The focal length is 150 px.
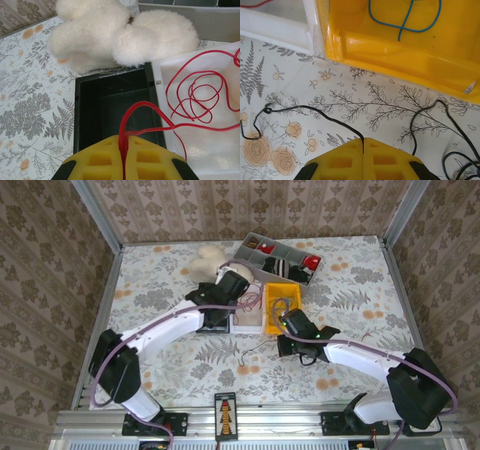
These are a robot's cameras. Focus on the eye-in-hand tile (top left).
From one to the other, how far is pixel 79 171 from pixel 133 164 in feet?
0.072

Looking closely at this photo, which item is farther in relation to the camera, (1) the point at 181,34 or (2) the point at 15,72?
(2) the point at 15,72

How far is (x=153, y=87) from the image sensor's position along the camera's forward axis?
19.1cm

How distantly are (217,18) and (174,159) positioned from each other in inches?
9.31

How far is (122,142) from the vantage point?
0.263ft

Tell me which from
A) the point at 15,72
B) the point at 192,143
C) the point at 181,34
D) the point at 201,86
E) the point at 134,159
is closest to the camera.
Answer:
the point at 134,159

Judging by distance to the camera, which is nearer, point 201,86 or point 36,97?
point 201,86

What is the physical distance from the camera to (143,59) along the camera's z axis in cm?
19.2

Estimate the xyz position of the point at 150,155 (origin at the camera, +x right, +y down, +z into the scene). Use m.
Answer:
(0.015, 0.032, 0.072)

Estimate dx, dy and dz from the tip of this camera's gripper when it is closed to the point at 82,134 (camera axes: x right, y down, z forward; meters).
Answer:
(-0.056, 0.027, 0.109)

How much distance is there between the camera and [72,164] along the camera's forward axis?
2.42 inches

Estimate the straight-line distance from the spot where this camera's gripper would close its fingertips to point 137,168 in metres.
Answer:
0.035

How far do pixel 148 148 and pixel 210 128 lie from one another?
0.193m

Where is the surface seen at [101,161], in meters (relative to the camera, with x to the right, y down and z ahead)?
(-0.010, 0.036, 0.074)

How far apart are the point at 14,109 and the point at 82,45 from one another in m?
0.266

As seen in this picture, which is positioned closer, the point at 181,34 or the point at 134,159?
the point at 134,159

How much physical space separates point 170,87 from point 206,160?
0.123 meters

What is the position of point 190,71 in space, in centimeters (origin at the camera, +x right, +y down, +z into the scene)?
(10.3, -2.9, 21.8)

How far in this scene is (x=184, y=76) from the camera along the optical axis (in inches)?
9.15

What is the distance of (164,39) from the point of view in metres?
0.190

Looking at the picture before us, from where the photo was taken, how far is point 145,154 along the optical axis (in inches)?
2.86

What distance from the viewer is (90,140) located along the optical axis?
0.717ft

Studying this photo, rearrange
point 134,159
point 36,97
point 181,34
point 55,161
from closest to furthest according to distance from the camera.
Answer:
point 134,159 < point 181,34 < point 55,161 < point 36,97

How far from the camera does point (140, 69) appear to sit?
0.664 ft

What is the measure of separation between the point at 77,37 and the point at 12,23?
412mm

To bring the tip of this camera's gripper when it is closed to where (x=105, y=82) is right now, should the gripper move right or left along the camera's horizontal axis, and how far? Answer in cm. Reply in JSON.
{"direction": "left", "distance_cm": 2.7}

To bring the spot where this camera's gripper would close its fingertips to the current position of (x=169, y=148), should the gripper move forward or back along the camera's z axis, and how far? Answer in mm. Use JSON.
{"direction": "forward", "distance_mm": 68}
